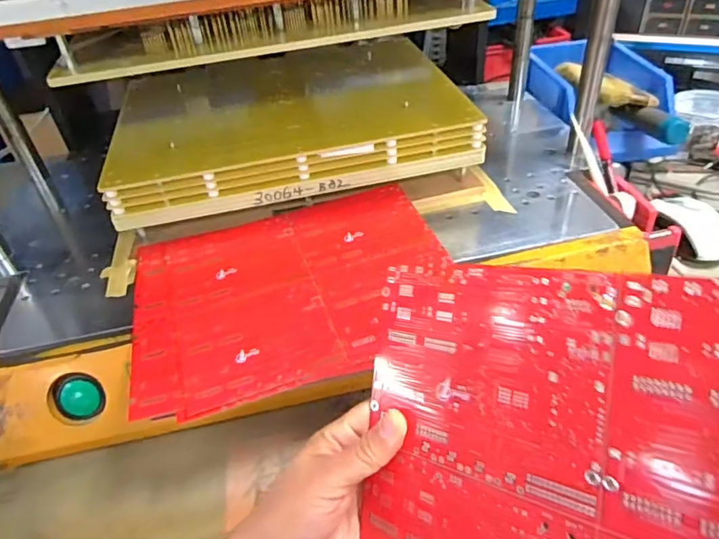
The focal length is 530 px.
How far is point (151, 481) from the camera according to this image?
0.448m

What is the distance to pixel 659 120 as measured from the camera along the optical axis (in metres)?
0.668

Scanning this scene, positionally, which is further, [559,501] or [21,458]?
[21,458]

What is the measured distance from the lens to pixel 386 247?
20.49 inches

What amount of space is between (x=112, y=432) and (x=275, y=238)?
0.767 feet

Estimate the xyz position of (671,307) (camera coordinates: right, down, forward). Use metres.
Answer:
(0.120, 0.015, 0.204)

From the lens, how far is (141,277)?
51.3cm

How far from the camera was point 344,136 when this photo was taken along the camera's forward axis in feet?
1.810

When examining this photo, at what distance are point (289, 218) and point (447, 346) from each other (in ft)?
1.084

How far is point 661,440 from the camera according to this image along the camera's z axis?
0.663ft

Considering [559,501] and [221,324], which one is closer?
[559,501]

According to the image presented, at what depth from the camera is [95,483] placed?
0.451 meters

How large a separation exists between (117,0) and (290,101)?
243mm

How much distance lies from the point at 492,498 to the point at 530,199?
40.5cm

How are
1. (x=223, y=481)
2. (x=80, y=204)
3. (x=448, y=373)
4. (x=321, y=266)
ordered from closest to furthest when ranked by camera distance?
(x=448, y=373), (x=223, y=481), (x=321, y=266), (x=80, y=204)

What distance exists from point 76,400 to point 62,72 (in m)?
0.295

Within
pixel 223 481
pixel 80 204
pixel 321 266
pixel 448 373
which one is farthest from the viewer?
pixel 80 204

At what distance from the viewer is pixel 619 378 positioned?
215 millimetres

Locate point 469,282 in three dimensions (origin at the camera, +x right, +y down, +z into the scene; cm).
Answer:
(5.6, 0.6, 26.9)

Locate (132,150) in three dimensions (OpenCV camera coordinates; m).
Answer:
(-0.235, -0.123, 0.548)

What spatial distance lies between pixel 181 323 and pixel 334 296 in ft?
0.451

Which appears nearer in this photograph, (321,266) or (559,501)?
(559,501)

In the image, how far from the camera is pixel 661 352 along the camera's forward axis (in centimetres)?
20.5
